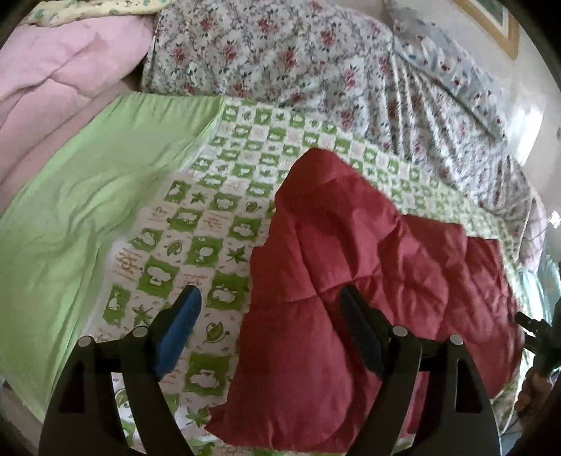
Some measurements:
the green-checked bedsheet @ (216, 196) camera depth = 0.328 metres.
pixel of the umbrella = Umbrella not found.
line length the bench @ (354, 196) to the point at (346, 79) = Not found.
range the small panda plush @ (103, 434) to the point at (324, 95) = Not in the image.
